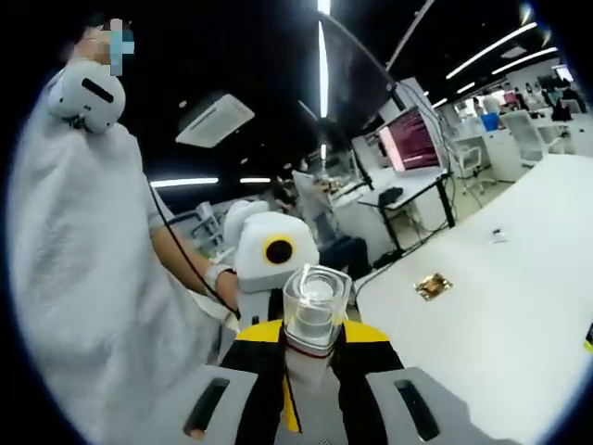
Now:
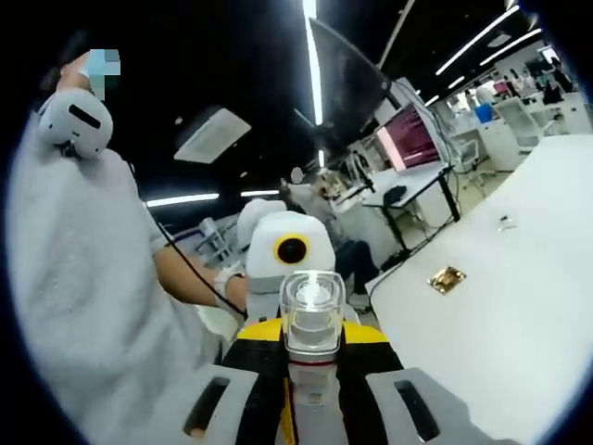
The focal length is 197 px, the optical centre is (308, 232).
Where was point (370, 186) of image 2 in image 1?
[368, 183]
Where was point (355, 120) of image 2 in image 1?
[359, 116]
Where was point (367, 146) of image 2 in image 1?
[370, 141]
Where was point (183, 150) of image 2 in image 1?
[185, 133]
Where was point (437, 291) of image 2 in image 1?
[422, 297]
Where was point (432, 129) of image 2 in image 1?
[434, 133]
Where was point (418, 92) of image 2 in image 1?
[426, 93]
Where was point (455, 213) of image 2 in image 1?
[450, 219]
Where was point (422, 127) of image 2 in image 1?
[425, 131]
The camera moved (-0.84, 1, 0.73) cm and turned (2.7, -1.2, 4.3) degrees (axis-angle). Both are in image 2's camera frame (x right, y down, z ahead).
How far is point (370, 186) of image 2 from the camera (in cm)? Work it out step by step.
Match in image 1: (368, 183)
Lens distortion: small
Corrected for the turn = (368, 183) rotated by (-2.7, 1.2, -4.3) degrees = (368, 188)
Disparity in x = 368 - 370 = -2 px, too small to triangulate
Estimated depth ≈ 144.4 cm
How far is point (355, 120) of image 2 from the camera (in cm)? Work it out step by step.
Match in image 1: (359, 116)
Lens distortion: too large to triangulate
Estimated depth ≈ 86.7 cm
